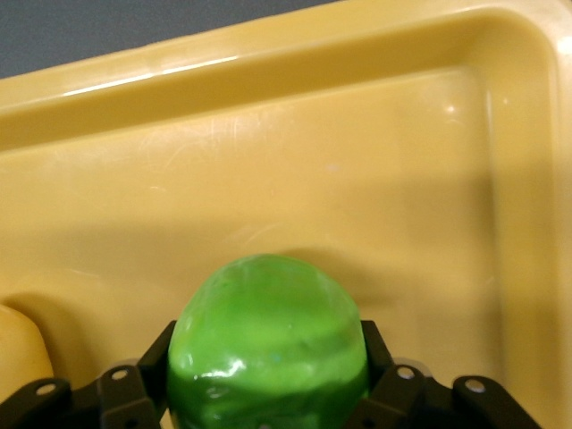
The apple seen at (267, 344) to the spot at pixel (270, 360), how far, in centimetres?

About 0.5 centimetres apart.

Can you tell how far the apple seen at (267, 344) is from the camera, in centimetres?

Somewhere near 10.8 centimetres.

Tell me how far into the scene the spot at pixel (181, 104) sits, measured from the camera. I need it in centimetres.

I'd estimate 15.4 centimetres.

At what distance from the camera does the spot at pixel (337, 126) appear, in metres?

0.155 metres or so.

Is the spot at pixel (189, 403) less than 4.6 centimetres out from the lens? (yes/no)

No.

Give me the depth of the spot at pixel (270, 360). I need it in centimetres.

10.7 centimetres.

